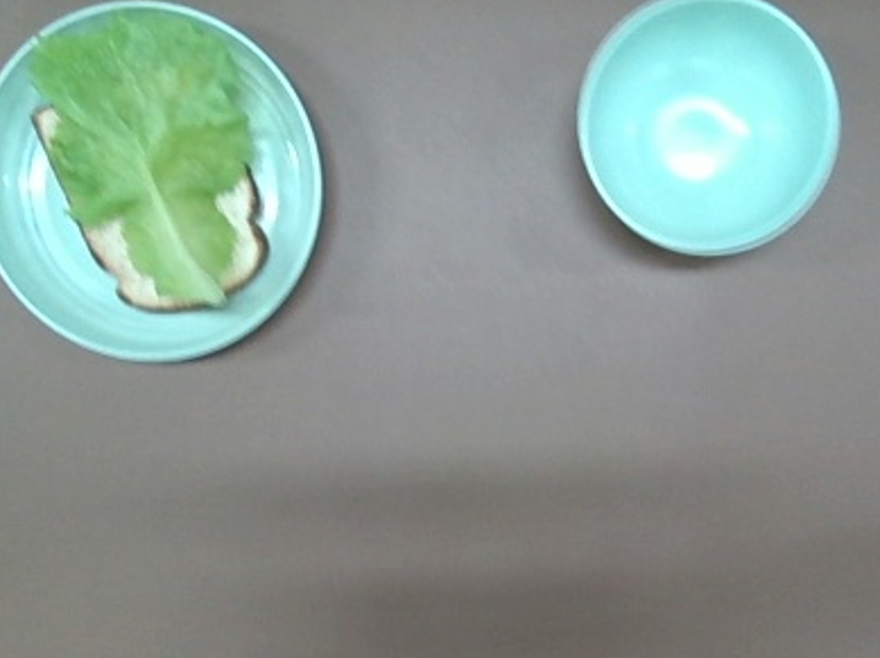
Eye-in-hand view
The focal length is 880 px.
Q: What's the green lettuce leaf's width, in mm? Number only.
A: 109
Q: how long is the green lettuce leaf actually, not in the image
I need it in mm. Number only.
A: 163
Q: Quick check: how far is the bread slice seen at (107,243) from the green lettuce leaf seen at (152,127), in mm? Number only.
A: 72
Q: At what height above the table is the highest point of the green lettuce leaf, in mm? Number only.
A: 50
